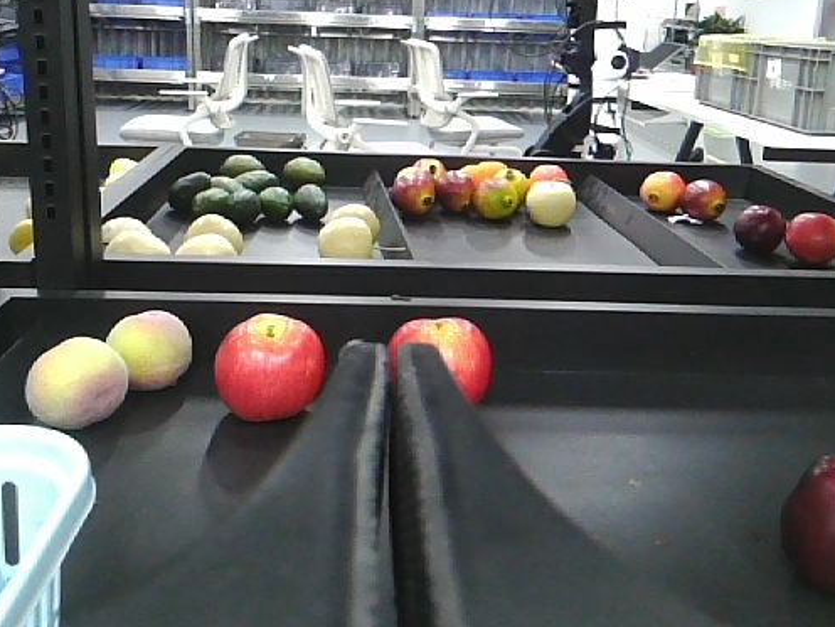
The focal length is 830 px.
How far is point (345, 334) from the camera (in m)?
0.851
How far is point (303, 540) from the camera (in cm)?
7.0
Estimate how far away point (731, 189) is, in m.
1.618
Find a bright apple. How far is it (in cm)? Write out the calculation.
Position in the image: (271, 358)
Endpoints: (214, 367), (325, 367)
Span in pixels = 325 - 214 = 111 px
Actual span ≈ 9.7 cm
Distance from the camera = focal length × actual span / span in pixels = 830 × 9.7 / 111 = 72.5 cm
